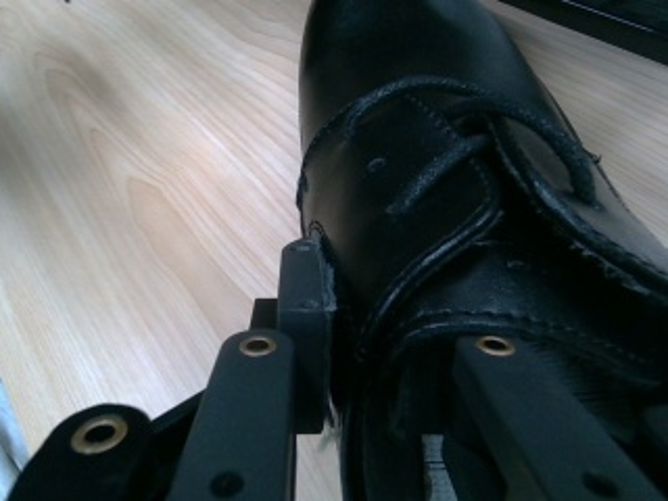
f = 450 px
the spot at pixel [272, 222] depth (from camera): 9 in
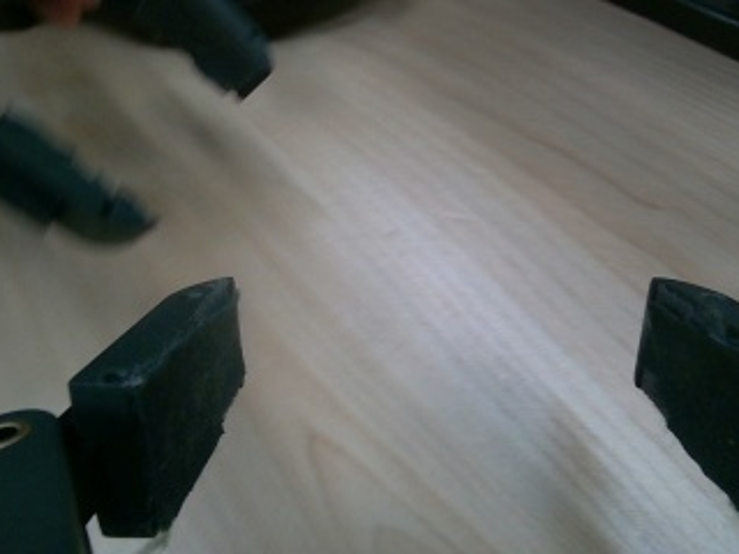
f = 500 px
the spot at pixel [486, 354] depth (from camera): 6 in
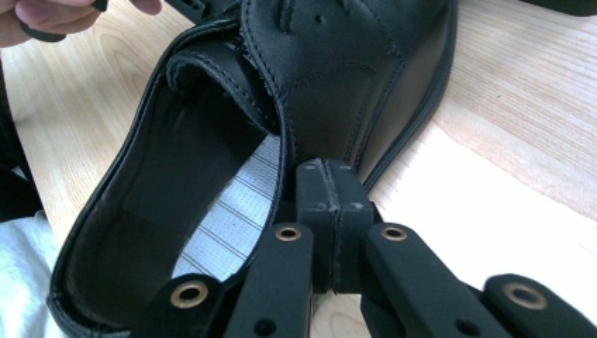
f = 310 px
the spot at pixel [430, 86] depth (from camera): 7 in
